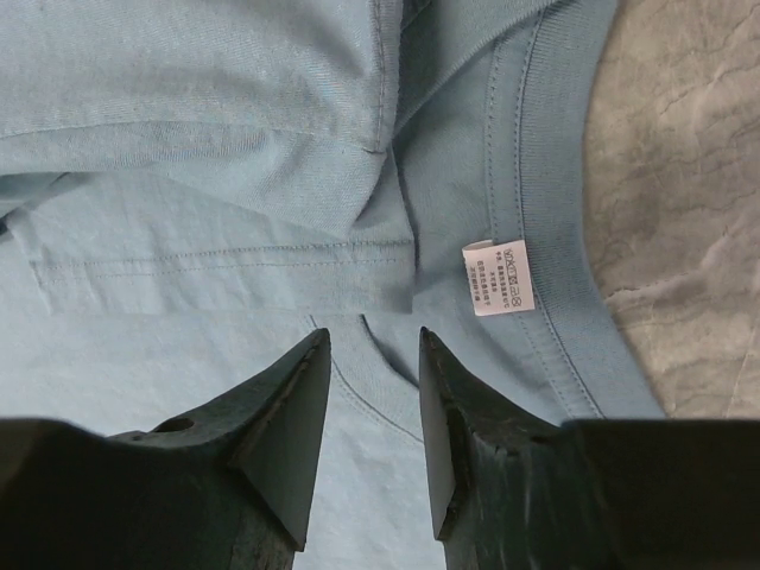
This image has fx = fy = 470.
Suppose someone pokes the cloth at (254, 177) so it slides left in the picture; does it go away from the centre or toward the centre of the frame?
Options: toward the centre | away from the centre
away from the centre
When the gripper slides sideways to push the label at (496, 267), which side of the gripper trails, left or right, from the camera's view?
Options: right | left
left
